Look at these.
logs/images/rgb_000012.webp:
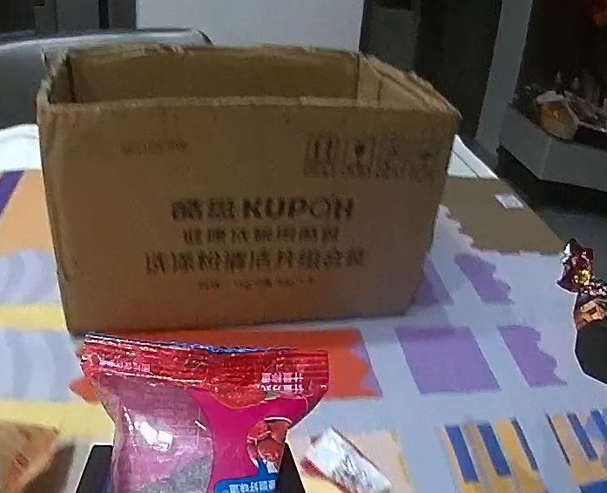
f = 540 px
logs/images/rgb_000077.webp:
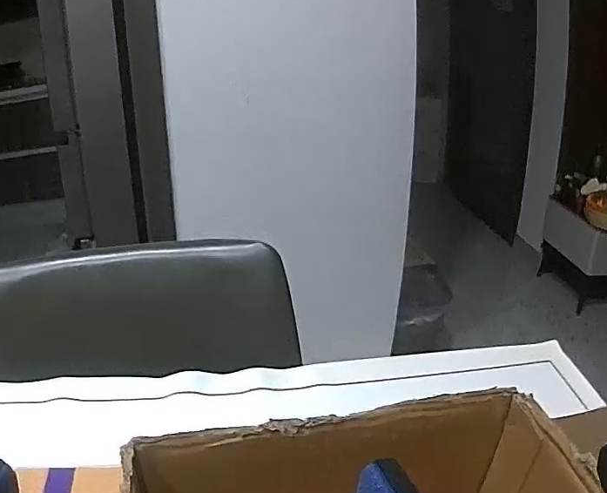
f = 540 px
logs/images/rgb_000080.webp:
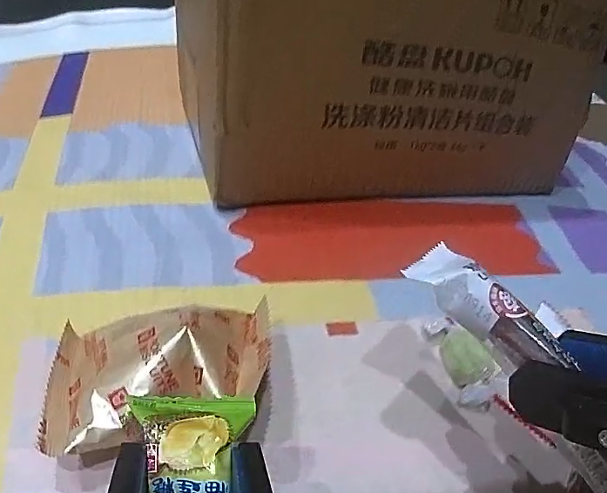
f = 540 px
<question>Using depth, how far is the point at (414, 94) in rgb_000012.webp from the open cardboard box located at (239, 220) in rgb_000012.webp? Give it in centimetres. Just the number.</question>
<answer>15.7</answer>
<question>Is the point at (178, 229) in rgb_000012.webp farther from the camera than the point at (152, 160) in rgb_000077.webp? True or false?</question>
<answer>False</answer>
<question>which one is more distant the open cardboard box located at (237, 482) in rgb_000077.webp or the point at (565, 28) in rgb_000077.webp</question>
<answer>point at (565, 28) in rgb_000077.webp</answer>
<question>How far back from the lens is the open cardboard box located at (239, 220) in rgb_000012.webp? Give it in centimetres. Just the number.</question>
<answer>29.8</answer>
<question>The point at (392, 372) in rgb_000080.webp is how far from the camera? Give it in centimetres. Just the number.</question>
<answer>22.0</answer>
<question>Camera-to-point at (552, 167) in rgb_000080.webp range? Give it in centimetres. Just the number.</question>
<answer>32.9</answer>
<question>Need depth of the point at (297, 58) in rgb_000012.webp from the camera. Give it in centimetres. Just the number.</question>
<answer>40.3</answer>
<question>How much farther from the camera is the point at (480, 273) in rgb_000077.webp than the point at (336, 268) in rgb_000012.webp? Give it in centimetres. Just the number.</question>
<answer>212.1</answer>
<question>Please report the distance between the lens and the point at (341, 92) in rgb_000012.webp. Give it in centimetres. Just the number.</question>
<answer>42.8</answer>
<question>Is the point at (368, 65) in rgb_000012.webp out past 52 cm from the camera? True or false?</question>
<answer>False</answer>
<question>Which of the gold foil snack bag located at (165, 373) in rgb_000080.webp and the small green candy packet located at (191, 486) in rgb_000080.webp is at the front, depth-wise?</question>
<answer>small green candy packet</answer>
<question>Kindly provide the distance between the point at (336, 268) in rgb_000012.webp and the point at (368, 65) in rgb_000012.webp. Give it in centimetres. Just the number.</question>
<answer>17.4</answer>
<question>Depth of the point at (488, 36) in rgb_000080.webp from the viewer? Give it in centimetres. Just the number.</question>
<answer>25.0</answer>
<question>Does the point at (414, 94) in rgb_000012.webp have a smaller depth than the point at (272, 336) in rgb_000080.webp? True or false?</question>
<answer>False</answer>
